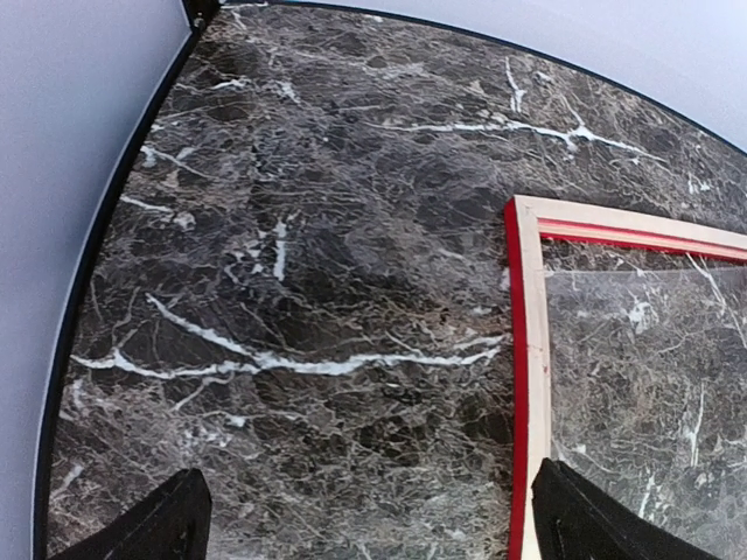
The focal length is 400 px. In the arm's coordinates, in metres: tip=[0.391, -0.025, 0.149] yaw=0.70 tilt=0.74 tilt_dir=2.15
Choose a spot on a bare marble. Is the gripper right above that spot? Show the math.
Bare marble: pixel (294, 331)
Spot straight below the gripper: (347, 445)
Error right in the image: about -0.031 m
Error up in the image: about 0.068 m
Image right, in the arm's axes = (cos(yaw), sin(yaw)) = (cos(0.70), sin(0.70)) = (0.765, 0.644)
Image up, in the arm's axes = (-sin(yaw), cos(yaw)) = (-0.644, 0.765)
Move = error right * image right + error up * image up = -0.031 * (0.765, 0.644) + 0.068 * (-0.644, 0.765) = (-0.068, 0.032) m
New position = tip + move = (0.391, -0.025) + (-0.068, 0.032) = (0.323, 0.007) m
Length of the move = sqrt((-0.068)^2 + 0.032^2) = 0.075 m
Lined up (within 0.02 m)? 0.075 >= 0.02, so no
